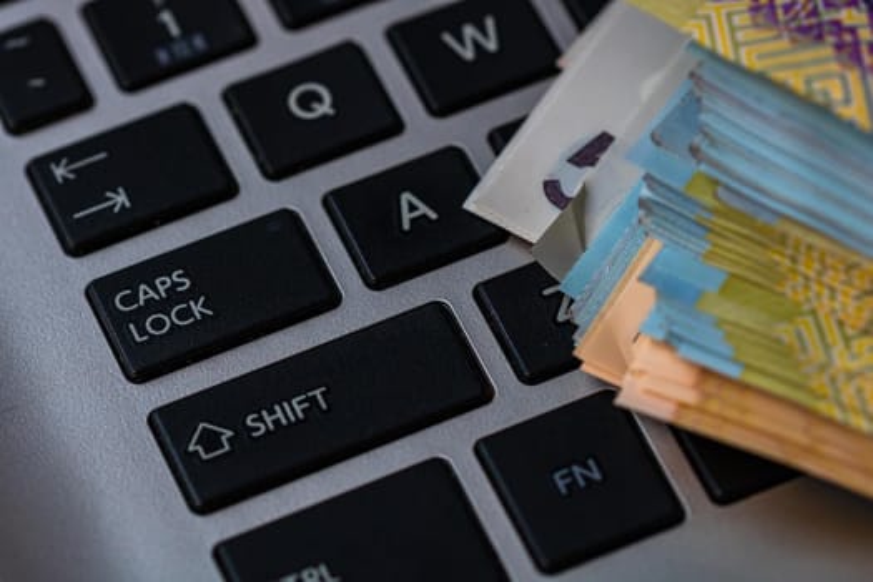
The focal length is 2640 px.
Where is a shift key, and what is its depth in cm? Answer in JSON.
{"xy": [320, 406], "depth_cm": 26.0}
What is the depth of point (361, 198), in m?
0.271
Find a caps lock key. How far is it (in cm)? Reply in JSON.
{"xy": [213, 295], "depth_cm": 26.6}
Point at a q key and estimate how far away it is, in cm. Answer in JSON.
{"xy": [313, 110], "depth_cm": 27.7}
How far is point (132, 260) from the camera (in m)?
0.270
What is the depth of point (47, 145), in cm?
27.9
